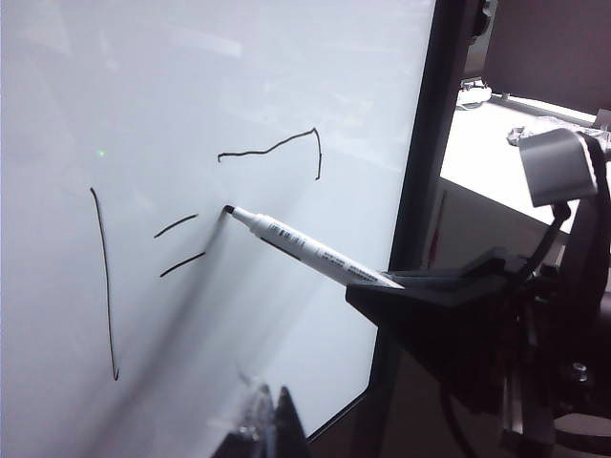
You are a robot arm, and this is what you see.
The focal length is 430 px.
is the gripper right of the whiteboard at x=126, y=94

Yes

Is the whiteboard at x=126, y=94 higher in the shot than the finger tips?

Yes.

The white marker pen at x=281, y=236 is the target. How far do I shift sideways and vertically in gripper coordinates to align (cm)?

It's 1 cm left and 5 cm down in the gripper's frame.

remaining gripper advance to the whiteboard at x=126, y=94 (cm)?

14 cm along the approach axis.

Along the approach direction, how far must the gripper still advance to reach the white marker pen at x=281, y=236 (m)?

0.15 m in the pointing direction.

